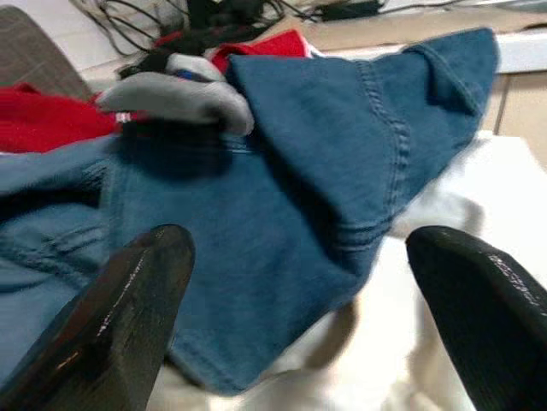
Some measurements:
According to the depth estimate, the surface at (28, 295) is 6.0 inches from the camera.
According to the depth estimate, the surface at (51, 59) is 17.2 inches from the camera.
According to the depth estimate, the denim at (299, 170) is 6.4 inches from the camera.
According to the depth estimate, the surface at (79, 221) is 6.4 inches from the camera.
